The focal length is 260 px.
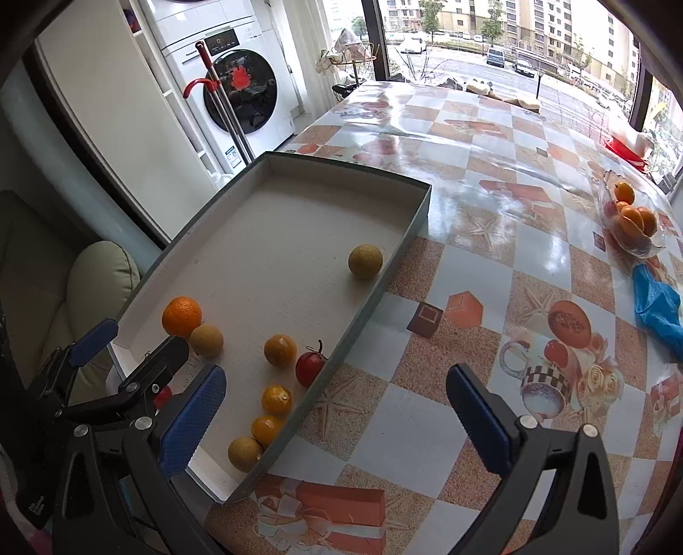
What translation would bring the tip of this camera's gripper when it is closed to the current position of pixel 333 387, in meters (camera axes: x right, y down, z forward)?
(-0.002, 0.030, 0.046)

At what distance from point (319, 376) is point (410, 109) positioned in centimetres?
44.8

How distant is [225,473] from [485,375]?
20.4 centimetres

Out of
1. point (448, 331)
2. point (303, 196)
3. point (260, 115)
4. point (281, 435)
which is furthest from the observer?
point (260, 115)

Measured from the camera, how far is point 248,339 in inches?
7.95

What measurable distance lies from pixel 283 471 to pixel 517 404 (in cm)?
17.1

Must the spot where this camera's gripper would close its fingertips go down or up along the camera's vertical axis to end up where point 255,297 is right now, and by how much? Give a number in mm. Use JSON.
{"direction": "up", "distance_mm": 32}

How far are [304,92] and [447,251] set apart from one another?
189.5cm

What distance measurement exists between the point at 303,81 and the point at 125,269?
1.730 meters

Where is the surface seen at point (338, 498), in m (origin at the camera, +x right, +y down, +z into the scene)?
(0.002, 0.135, 0.134)

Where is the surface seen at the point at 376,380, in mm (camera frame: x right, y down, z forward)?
(29, 61, 172)

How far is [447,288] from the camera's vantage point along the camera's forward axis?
0.195 m

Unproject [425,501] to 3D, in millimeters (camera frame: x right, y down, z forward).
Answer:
(59, 136, 122)

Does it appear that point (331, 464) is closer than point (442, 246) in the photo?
Yes

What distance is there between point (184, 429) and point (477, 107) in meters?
0.577

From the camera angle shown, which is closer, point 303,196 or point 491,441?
point 491,441

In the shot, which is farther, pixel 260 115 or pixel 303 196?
pixel 260 115

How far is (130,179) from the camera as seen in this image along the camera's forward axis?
1.731 ft

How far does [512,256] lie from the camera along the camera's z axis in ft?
0.643

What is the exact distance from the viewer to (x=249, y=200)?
0.293m

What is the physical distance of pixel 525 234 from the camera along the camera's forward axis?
0.204 m

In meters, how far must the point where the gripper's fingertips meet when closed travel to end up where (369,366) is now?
0.056

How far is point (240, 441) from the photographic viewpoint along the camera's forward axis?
0.456 feet

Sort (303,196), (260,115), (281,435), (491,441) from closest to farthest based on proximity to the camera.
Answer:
(491,441)
(281,435)
(303,196)
(260,115)

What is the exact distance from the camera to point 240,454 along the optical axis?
0.133 m

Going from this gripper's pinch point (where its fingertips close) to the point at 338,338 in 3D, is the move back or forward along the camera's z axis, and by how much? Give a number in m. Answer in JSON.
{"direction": "forward", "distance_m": 0.060}

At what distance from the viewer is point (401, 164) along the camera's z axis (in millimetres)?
283
